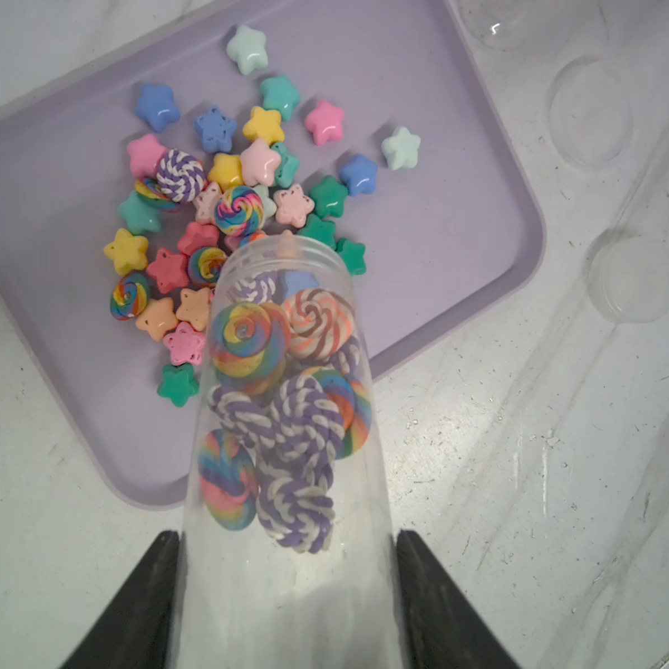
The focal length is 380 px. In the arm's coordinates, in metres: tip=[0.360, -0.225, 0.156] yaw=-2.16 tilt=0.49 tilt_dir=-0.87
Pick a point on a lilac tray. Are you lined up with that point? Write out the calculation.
Lilac tray: at (454, 203)
Where the gripper would land: (283, 548)
Offset right in the picture ~ 0.130 m
Offset up in the picture ~ 0.129 m
Picture right, in the arm's axes = (cos(yaw), sin(yaw)) = (cos(-2.16), sin(-2.16)) = (-0.556, -0.831)
Picture up, in the arm's axes = (-sin(yaw), cos(yaw)) = (0.831, -0.556)
Move = offset right * picture right + offset up * picture up = 0.130 * (-0.556, -0.831) + 0.129 * (0.831, -0.556) = (0.035, -0.180) m
Target = tip + move = (0.360, -0.225) + (0.035, -0.180) = (0.395, -0.405) m
Distance to move = sqrt(0.035**2 + (-0.180)**2) = 0.183 m
Lined up (within 0.02 m)? 0.183 >= 0.02, so no
